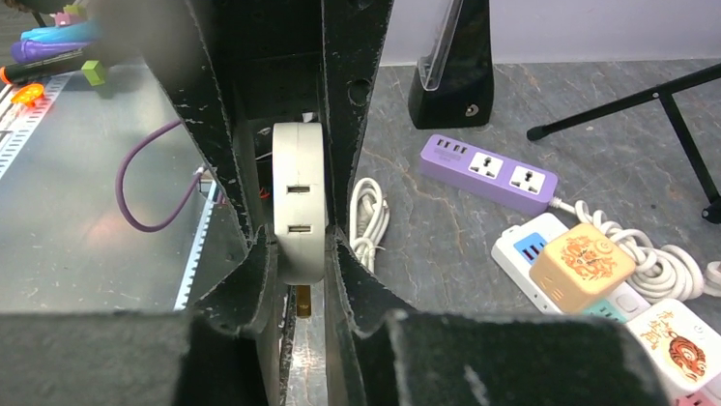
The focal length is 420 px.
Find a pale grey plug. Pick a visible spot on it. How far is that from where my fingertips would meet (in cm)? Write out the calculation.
Where the fingertips would meet: at (305, 234), depth ≈ 14.9 cm
Pale grey plug: at (300, 180), depth ≈ 13.5 cm
Ahead = object depth − fingertip depth = 13.5 − 14.9 = -1.4 cm
Right of the fingertips ≈ -0.2 cm
Down from the fingertips ≈ -1.9 cm
Total distance = √(ahead² + right² + down²) = √((-1.4)² + (-0.2)² + (-1.9)²) = 2.4 cm
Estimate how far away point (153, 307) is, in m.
0.473
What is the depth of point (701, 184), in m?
0.451
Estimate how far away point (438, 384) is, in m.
0.031
